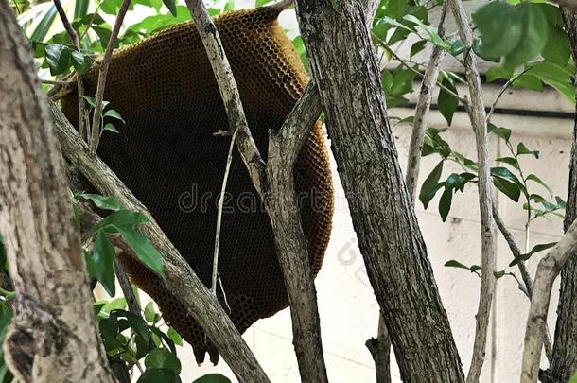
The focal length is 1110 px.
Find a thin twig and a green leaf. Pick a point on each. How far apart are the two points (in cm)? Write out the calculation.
Thin twig: at (219, 216), depth ≈ 78.4 cm
Green leaf: at (104, 263), depth ≈ 62.3 cm
Offset across the image ≈ 6.0 cm
Depth offset = 78.4 - 62.3 = 16.1 cm
Distance = √(offset across the image² + depth offset²) = √(6.0² + 16.1²) = 17.2 cm
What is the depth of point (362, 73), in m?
0.709
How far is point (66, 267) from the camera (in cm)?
52.0
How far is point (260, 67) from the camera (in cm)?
83.7
